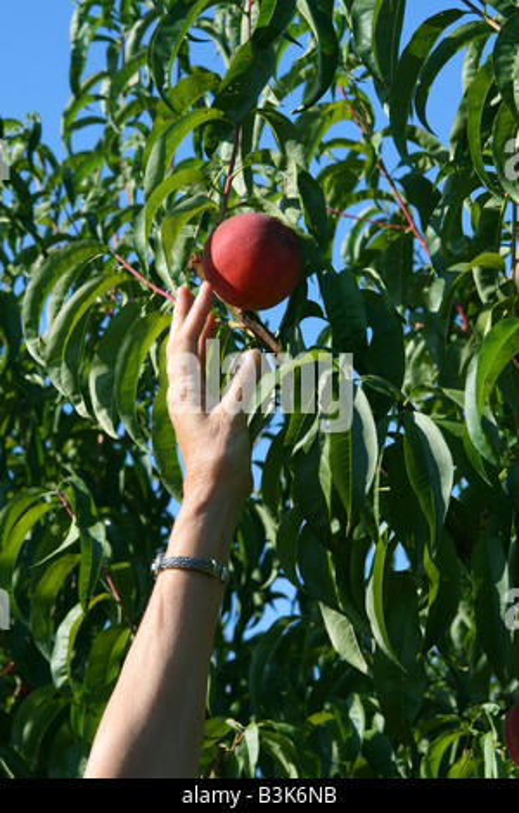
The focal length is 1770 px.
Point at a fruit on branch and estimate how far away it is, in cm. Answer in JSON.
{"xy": [253, 262], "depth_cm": 141.0}
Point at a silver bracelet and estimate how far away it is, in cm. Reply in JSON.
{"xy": [191, 566], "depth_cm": 126.2}
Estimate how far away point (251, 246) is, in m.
1.422
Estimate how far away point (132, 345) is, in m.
1.546
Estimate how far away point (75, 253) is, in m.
1.689
